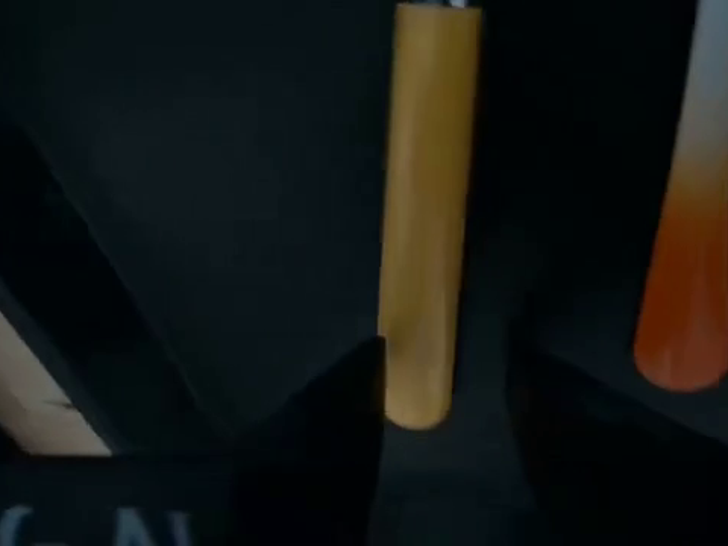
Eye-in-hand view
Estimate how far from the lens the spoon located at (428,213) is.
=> 3.8in.
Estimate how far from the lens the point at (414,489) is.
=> 6.4in.
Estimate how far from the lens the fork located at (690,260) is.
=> 3.6in.
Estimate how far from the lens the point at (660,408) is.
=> 4.5in.
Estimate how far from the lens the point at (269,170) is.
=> 4.6in.
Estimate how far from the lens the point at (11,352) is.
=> 7.8in.
